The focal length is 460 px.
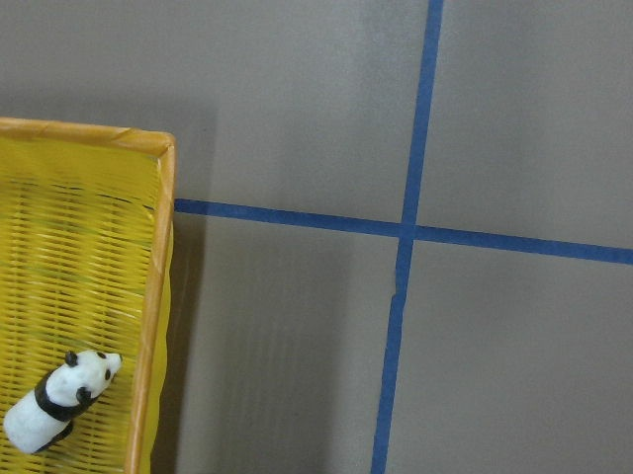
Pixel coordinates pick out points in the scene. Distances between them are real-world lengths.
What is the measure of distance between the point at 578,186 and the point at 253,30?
0.252m

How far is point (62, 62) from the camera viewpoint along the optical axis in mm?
351

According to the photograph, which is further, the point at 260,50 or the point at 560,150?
the point at 260,50

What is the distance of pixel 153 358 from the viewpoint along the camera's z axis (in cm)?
26.9

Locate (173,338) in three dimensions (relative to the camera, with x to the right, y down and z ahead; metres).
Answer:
(-0.106, 0.076, 0.337)

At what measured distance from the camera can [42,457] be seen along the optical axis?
0.338 meters

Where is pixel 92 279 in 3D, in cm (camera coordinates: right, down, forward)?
(-16.4, 3.2, 33.3)

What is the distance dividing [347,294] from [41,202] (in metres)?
0.237

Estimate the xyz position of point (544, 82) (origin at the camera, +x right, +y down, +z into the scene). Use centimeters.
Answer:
(15.4, -10.4, 31.0)

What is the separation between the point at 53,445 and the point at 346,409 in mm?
219

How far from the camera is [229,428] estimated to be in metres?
0.331

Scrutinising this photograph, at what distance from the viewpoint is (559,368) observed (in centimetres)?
30.7

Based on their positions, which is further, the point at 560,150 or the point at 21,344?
the point at 21,344

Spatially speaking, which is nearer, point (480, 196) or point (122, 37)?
point (480, 196)

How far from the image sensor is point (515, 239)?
311mm

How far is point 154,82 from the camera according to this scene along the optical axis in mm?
342

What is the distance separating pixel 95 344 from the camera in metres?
0.334

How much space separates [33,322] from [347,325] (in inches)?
9.18

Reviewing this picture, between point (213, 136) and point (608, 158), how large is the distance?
27.4 cm

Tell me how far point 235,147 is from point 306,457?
0.750ft

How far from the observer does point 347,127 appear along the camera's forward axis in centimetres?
32.5
